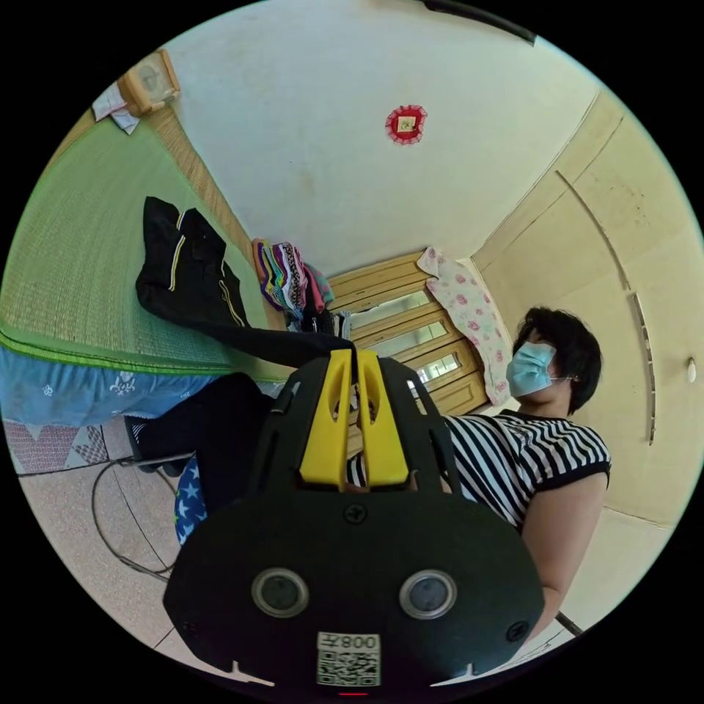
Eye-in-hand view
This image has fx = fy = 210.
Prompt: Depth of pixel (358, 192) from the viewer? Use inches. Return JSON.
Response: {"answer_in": 39.9}

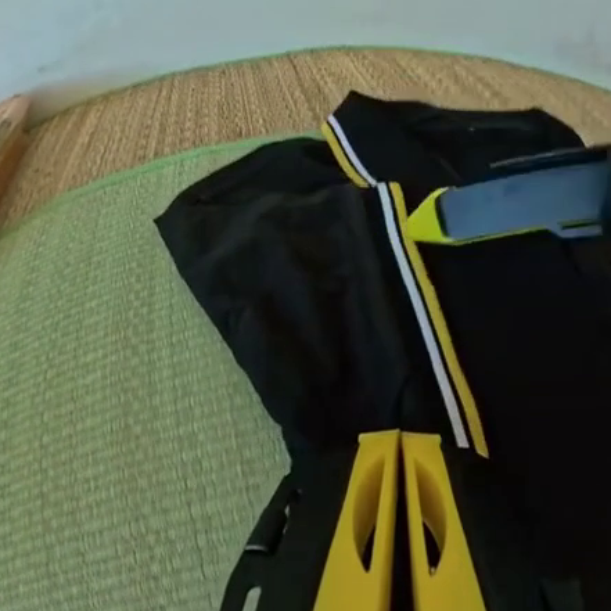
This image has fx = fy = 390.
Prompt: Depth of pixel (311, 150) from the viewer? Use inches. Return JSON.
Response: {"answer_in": 11.4}

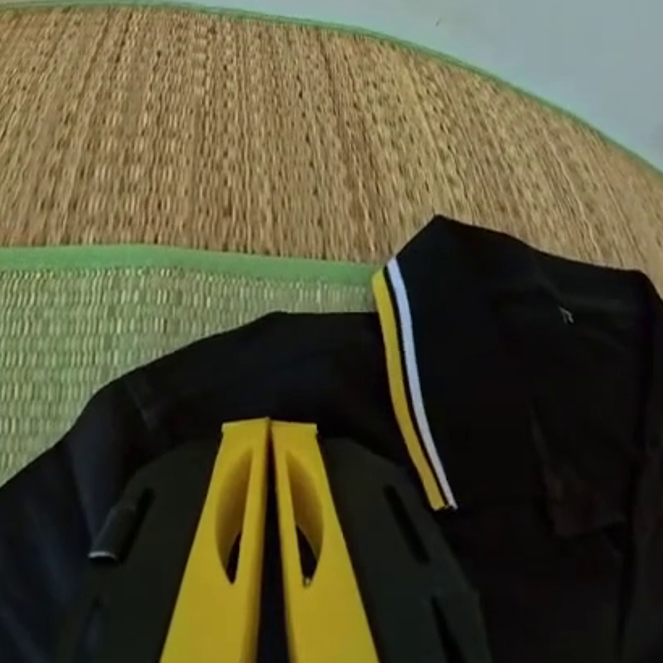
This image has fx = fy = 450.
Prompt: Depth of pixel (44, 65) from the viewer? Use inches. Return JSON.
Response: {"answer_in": 8.8}

